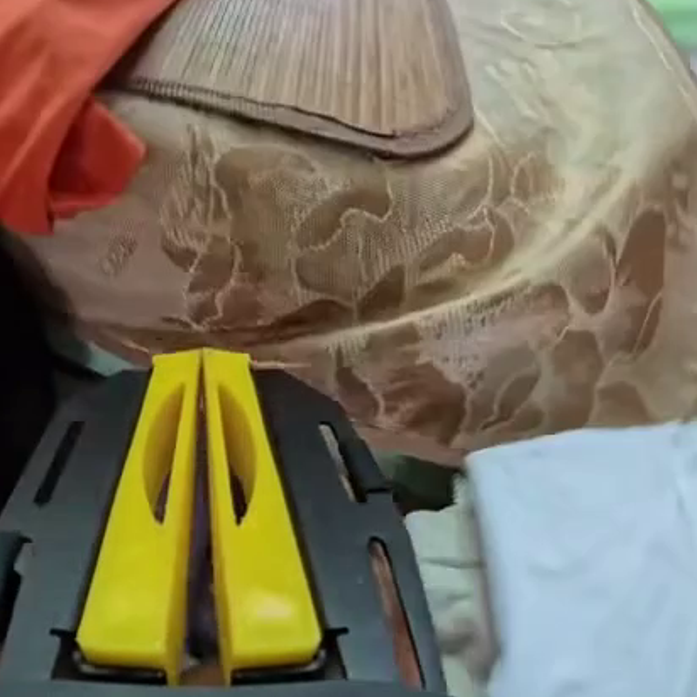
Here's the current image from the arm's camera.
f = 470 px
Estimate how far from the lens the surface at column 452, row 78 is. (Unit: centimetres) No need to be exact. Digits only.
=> 28
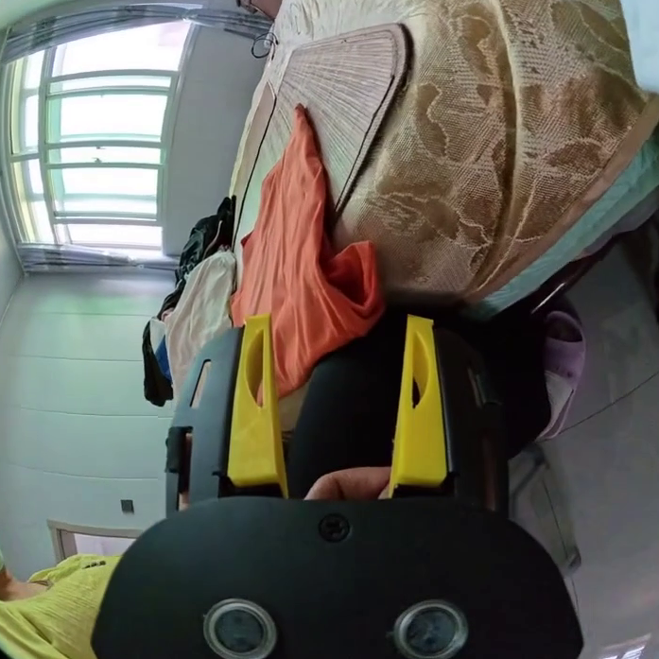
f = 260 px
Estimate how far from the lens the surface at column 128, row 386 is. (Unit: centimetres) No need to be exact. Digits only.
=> 218
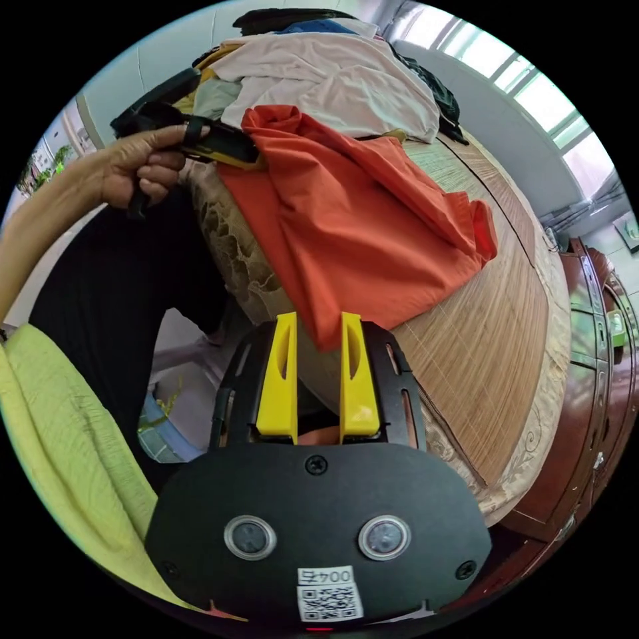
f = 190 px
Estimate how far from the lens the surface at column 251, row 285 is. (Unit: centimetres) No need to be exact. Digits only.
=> 24
